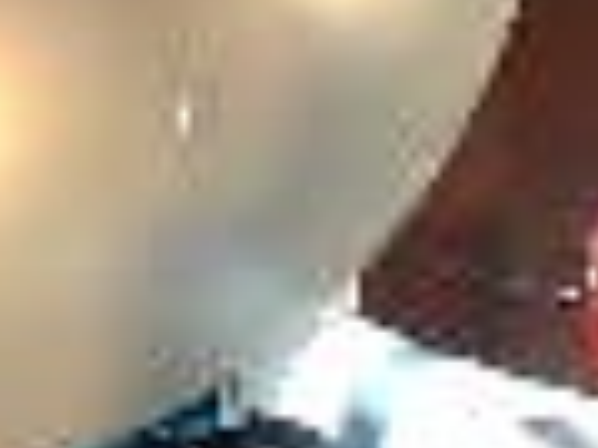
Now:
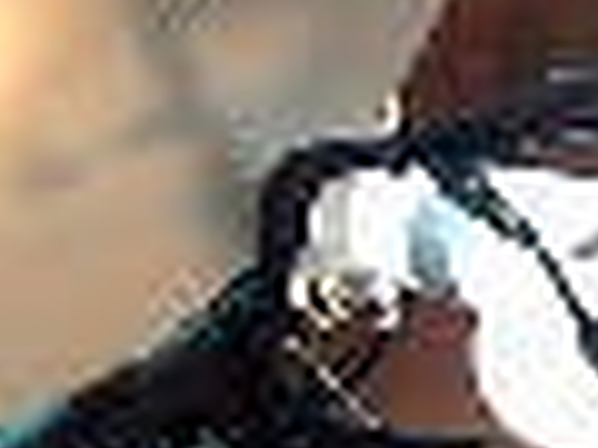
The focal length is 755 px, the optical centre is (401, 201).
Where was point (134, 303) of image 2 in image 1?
[78, 407]
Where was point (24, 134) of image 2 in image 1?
[19, 223]
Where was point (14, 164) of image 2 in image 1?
[3, 248]
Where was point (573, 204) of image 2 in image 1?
[508, 399]
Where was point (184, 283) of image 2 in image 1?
[129, 399]
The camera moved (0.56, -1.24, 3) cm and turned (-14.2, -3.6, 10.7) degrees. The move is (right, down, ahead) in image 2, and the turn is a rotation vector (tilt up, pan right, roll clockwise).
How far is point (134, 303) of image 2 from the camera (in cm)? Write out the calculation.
In image 1: (78, 407)
Lens distortion: too large to triangulate
Depth ≈ 39.8 cm
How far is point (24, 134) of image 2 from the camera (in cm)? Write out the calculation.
In image 1: (19, 223)
Lens distortion: too large to triangulate
Depth ≈ 33.7 cm
